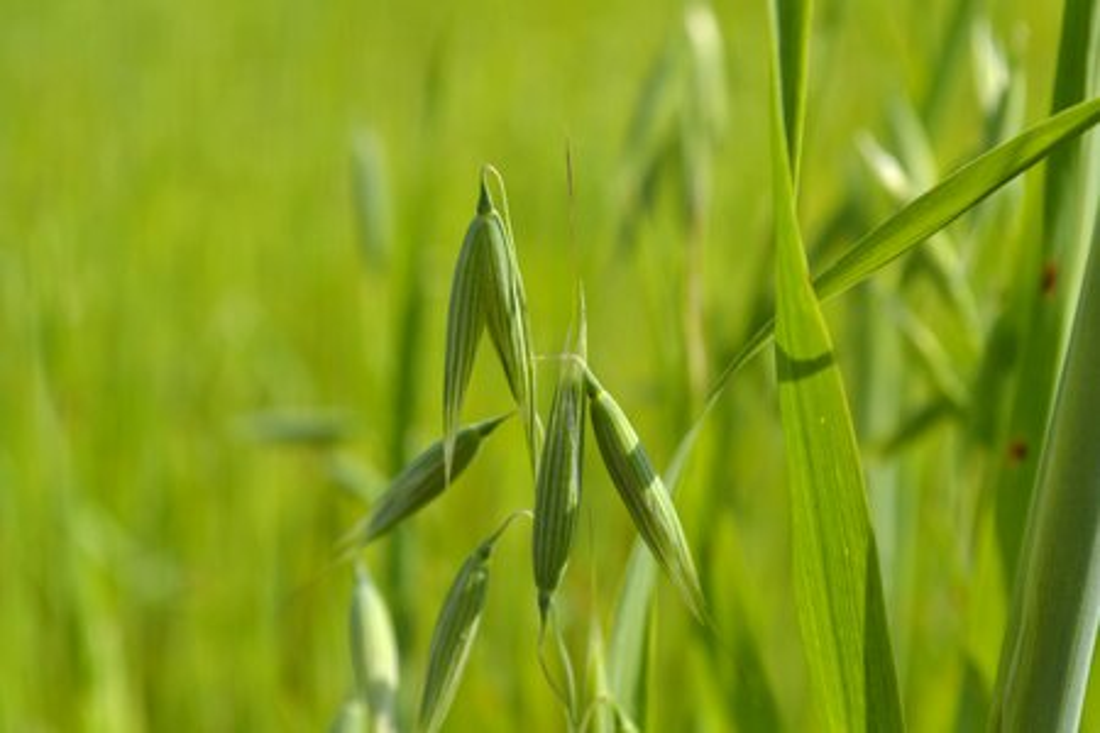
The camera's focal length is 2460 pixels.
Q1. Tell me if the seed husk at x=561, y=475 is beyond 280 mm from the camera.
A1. No

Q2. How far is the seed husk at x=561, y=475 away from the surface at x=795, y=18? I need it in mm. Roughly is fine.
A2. About 48 mm

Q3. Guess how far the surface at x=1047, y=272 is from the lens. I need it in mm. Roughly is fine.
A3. About 262 mm

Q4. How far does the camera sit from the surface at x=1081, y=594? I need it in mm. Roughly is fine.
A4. About 196 mm

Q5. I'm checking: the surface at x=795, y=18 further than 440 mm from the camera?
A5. No

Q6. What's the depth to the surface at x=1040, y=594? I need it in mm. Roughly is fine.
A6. About 197 mm

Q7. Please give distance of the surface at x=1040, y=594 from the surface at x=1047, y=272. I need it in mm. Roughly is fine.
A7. About 72 mm

